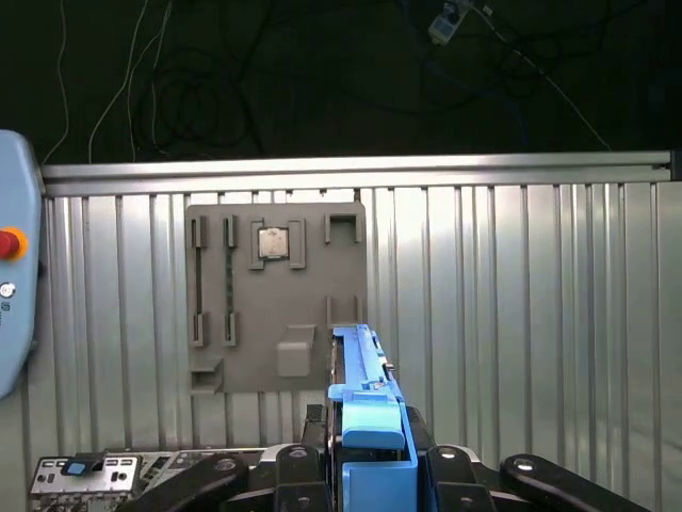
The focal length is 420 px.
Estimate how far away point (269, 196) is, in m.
0.492
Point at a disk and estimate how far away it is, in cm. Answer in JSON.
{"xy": [360, 373], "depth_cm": 16.6}
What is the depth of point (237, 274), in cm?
48.4
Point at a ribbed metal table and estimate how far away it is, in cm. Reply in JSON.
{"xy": [513, 319], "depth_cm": 50.4}
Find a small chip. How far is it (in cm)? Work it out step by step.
Pixel: (274, 244)
Edge pixels: (273, 227), (273, 258)
Apparent size = 258 - 227 = 31 px
Real size ≈ 3.5 cm
Depth = focal length * real size / apparent size = 420 * 3.5 / 31 = 47.4 cm
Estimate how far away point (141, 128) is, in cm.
132.6
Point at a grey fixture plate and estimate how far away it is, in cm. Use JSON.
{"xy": [278, 299], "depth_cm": 48.7}
